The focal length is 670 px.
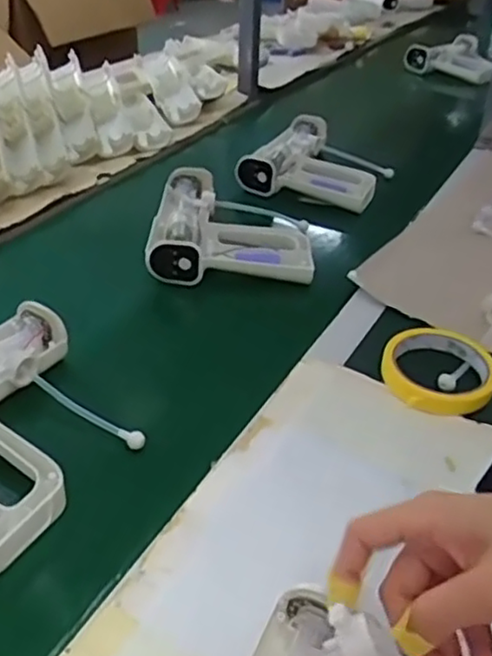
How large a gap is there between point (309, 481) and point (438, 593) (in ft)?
0.633

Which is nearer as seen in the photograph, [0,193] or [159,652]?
[159,652]

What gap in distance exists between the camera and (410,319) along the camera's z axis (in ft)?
2.139

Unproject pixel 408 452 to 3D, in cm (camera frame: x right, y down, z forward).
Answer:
(12.4, 9.5, 51.6)

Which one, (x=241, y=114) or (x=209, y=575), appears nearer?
(x=209, y=575)

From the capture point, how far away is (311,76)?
4.464 feet

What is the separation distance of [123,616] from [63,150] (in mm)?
759

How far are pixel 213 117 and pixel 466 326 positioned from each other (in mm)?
711

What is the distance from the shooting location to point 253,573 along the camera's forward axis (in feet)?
1.401

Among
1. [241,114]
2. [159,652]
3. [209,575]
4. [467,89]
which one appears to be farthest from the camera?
[467,89]

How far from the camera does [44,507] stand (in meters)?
0.453

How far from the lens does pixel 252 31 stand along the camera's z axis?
131.4 cm

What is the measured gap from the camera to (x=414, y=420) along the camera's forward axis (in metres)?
0.545

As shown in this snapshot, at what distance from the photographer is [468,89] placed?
138.9 centimetres

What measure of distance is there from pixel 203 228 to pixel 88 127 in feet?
1.166

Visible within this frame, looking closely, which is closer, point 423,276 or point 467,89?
point 423,276

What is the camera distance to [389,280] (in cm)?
68.6

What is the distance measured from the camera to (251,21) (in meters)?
1.320

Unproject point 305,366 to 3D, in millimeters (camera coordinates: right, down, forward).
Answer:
(52, 34, 585)

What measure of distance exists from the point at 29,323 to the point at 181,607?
31.1cm

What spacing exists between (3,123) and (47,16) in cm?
169.5

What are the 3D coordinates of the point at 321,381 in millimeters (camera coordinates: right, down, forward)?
(64, 45, 572)

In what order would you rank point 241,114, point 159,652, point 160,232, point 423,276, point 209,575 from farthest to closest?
point 241,114
point 160,232
point 423,276
point 209,575
point 159,652
